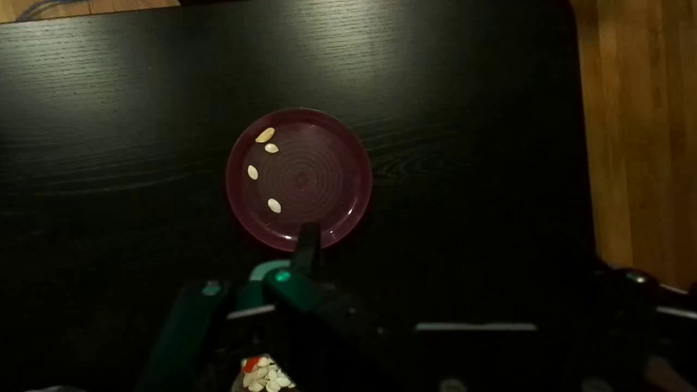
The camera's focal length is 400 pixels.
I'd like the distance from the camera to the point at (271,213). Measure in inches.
20.8 in.
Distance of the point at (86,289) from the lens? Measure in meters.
Maybe 0.510 m.
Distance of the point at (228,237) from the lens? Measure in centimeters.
It's roughly 52.9 cm from the lens.
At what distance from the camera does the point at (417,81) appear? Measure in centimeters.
About 54.8 cm from the camera.
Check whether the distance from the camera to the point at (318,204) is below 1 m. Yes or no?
yes
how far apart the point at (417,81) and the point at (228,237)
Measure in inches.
Straight line: 13.1 in.
